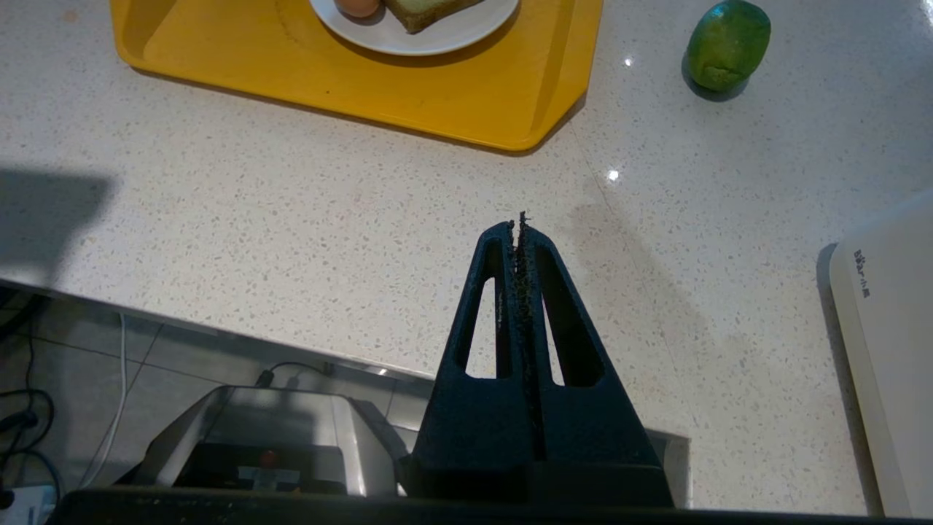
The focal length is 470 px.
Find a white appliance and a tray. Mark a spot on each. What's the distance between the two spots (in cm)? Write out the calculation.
White appliance: pixel (883, 257), depth ≈ 29.6 cm
Tray: pixel (487, 95), depth ≈ 41.0 cm
Difference across the image ≈ 28.7 cm
Depth difference = 41.0 − 29.6 = 11.4 cm
Distance = √(difference across the image² + depth difference²) = √(28.7² + 11.4²) = 30.9 cm
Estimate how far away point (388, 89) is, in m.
0.410
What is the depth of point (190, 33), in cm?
42.9
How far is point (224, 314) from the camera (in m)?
0.328
